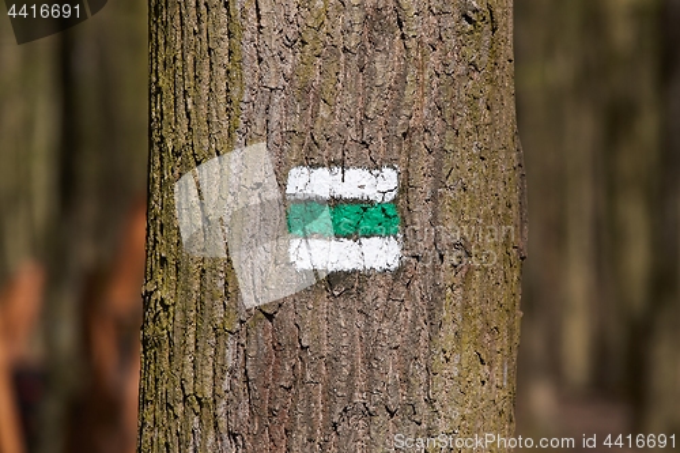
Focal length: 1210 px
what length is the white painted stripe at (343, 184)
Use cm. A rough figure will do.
Approx. 10 centimetres.

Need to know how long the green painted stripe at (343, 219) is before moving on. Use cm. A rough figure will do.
Approx. 10 centimetres.

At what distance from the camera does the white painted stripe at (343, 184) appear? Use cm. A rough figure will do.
Approx. 111 centimetres.

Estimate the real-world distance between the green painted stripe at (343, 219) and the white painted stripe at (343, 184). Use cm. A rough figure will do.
Approx. 3 centimetres.

